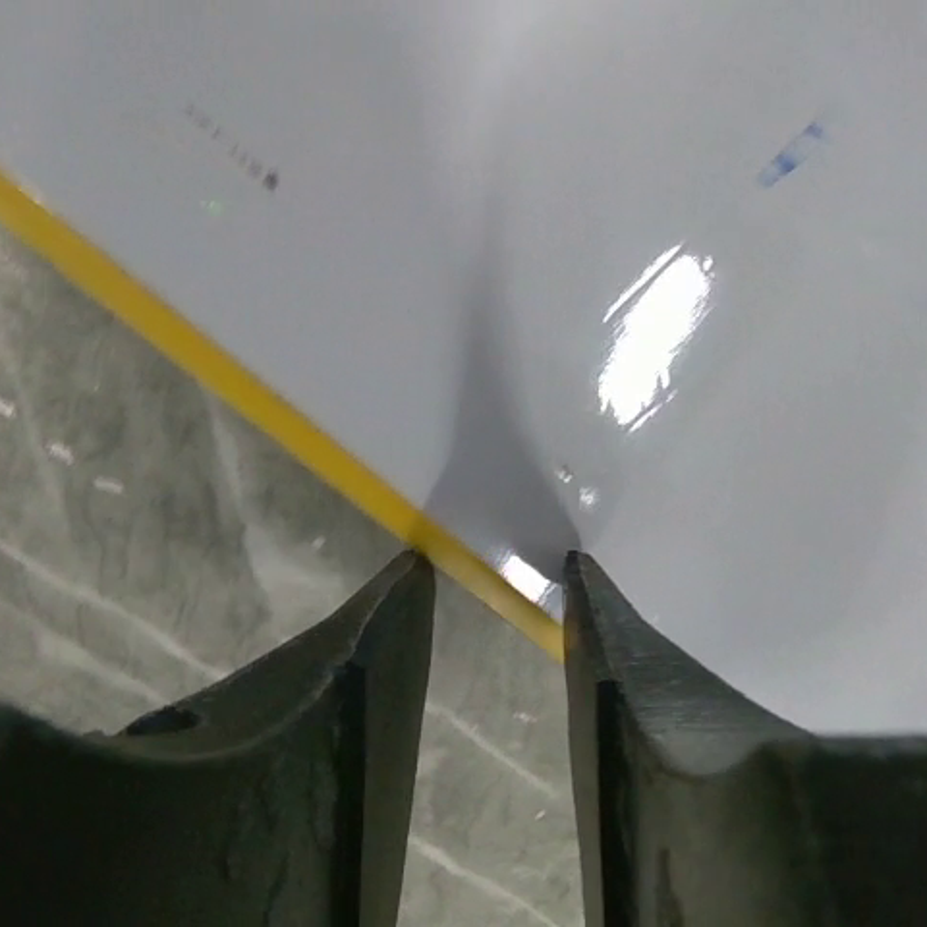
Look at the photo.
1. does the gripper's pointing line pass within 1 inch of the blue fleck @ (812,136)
no
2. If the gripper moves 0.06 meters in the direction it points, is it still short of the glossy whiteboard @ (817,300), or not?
no
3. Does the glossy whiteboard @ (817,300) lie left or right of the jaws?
right
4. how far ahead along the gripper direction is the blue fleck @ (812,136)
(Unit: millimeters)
~37 millimeters
